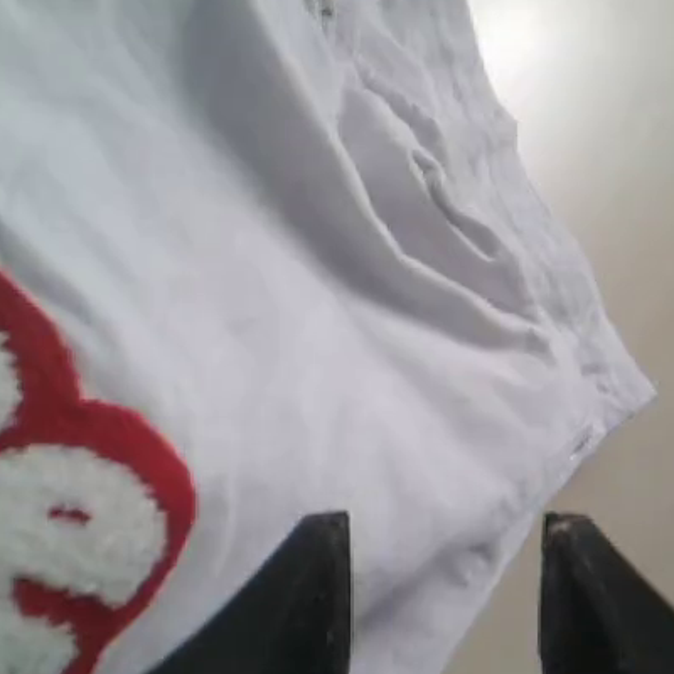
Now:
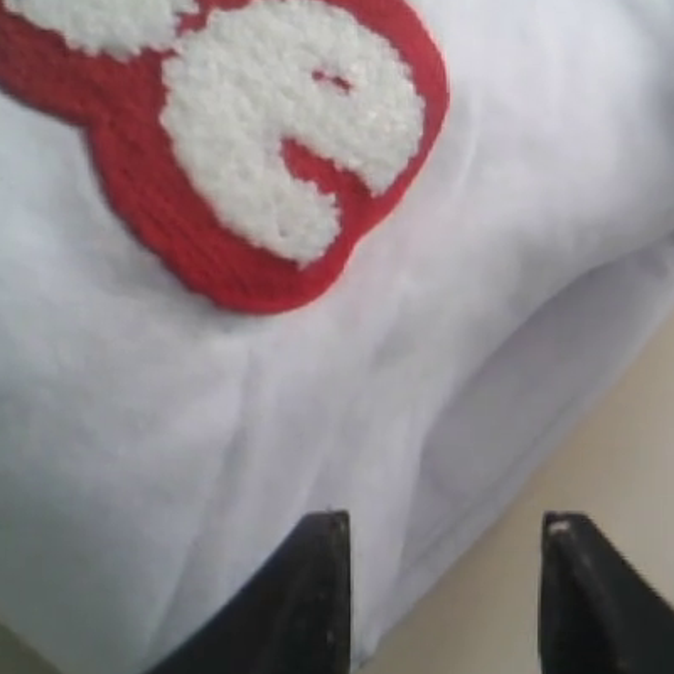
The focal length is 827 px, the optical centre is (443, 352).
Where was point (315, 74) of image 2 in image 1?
[51, 513]
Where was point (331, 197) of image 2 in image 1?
[65, 625]
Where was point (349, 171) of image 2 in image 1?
[84, 596]
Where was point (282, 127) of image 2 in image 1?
[13, 569]
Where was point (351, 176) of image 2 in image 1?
[86, 600]
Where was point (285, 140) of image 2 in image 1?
[16, 582]
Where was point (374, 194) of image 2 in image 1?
[115, 608]
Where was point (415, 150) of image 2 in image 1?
[160, 557]
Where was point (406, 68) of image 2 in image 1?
[147, 488]
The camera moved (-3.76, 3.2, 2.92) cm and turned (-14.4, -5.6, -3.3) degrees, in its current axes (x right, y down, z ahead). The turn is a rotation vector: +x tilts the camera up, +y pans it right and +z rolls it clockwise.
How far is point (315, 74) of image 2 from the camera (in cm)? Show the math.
Match in image 1: (51, 513)
Lens distortion: small
Without the rotation = (51, 513) rotated by (14.4, 5.6, 3.3) degrees = (148, 282)
Parallax in y = 282 - 74 = 208 px
Pixels from centre = 282 - 352 = -70 px
Depth = (focal length · move down - pixels from centre · move ahead) / parallax = (827 · 3.2 - (-70) · 2.92) / 208 = (2646.4 - (-204.4)) / 208 = 2850.8 / 208 = 13.7 cm
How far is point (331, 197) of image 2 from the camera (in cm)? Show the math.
Match in image 1: (65, 625)
Lens distortion: small
Without the rotation = (65, 625) rotated by (14.4, 5.6, 3.3) degrees = (165, 384)
Parallax in y = 384 - 197 = 187 px
Pixels from centre = 384 - 352 = 32 px
Depth = (focal length · move down - pixels from centre · move ahead) / parallax = (827 · 3.2 - 32 · 2.92) / 187 = (2646.4 - 93.44) / 187 = 2552.96 / 187 = 13.7 cm
